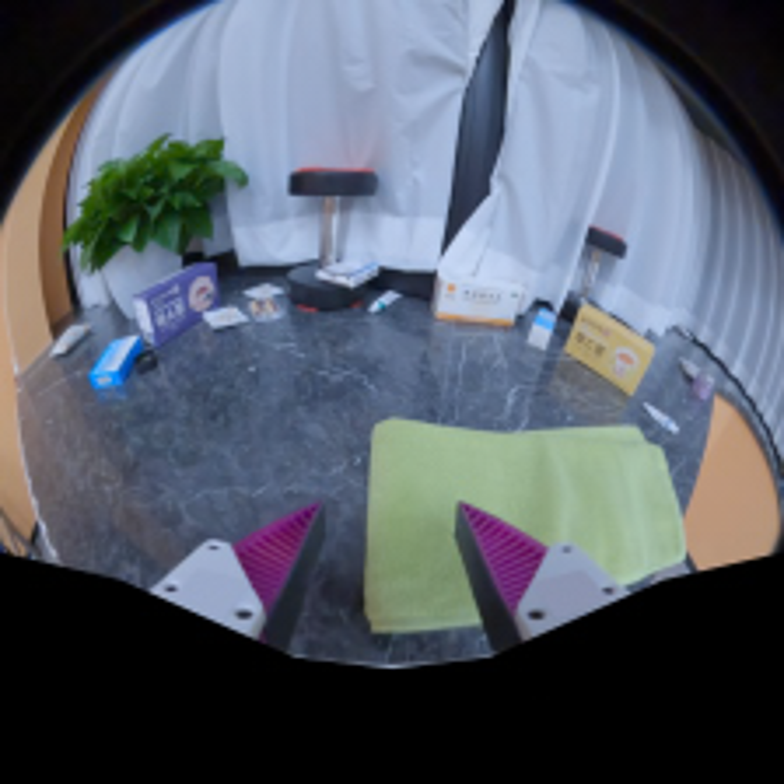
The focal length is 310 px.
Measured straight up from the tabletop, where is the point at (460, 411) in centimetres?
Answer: 0
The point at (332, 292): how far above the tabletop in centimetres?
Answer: 4
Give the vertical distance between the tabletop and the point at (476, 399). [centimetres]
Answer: 0
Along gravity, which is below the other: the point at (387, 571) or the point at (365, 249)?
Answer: point at (387, 571)
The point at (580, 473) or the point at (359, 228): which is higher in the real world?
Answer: point at (359, 228)
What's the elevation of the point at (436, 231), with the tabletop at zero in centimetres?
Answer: 16
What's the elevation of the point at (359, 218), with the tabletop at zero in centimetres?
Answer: 16
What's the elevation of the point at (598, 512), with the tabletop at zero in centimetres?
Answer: 2
